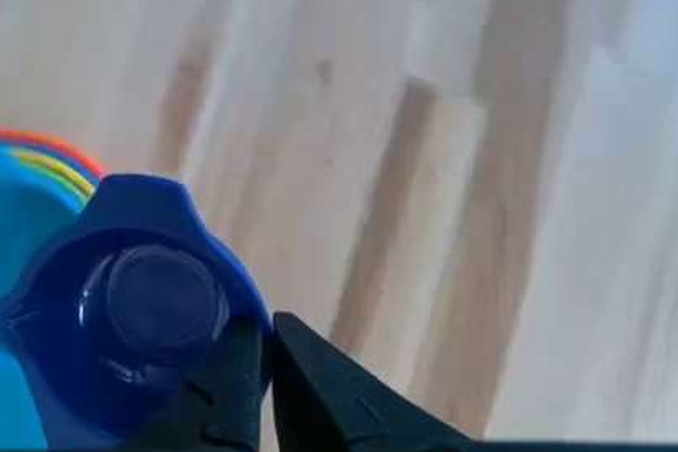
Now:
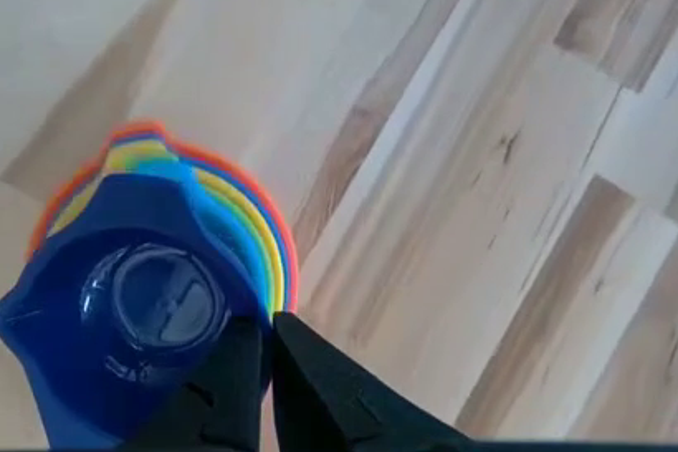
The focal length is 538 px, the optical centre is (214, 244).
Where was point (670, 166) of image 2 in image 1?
[467, 57]
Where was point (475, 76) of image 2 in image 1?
[281, 13]
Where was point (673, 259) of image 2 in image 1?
[487, 137]
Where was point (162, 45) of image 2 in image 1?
out of view
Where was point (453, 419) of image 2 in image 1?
[330, 322]
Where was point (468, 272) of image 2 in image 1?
[314, 189]
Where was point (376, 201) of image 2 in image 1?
[217, 145]
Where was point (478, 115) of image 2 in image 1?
[292, 47]
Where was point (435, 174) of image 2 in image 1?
[265, 109]
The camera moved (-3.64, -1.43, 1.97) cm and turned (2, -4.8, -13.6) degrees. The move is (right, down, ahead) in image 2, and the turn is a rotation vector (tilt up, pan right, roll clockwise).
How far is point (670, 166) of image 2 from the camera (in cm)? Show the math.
Same point in image 1: (467, 57)
Lens distortion: small
Corrected for the turn = (467, 57) rotated by (-2, 4.8, 13.6) degrees = (558, 142)
Disparity in x = 558 − 670 = -112 px
Pixels from centre = 558 − 214 = 344 px
Depth = (focal length × move right − pixels from centre × move ahead) ÷ disparity = (538 × (-3.64) − 344 × 1.97) ÷ (-112) = (-1958.32 − 677.68) ÷ (-112) = -2636 ÷ (-112) = 23.5 cm
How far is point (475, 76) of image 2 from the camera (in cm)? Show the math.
Same point in image 1: (281, 13)
Lens distortion: small
Corrected for the turn = (281, 13) rotated by (-2, 4.8, 13.6) degrees = (377, 58)
Disparity in x = 377 − 475 = -98 px
Pixels from centre = 377 − 214 = 163 px
Depth = (focal length × move right − pixels from centre × move ahead) ÷ disparity = (538 × (-3.64) − 163 × 1.97) ÷ (-98) = (-1958.32 − 321.11) ÷ (-98) = -2279.43 ÷ (-98) = 23.3 cm
